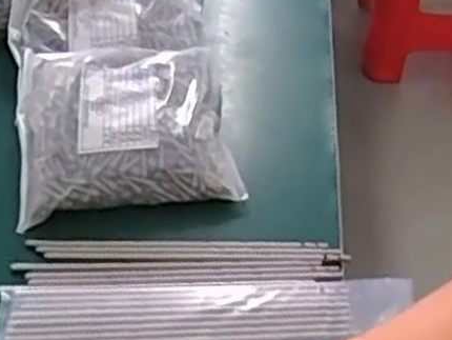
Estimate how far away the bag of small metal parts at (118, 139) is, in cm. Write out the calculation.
Endpoints: (20, 192), (247, 192)
Actual span: about 21.0 cm
Span in pixels = 247 - 20 = 227 px
Focal length: about 790 px
Distance from the camera = focal length * actual span / span in pixels = 790 * 21.0 / 227 = 73.1 cm
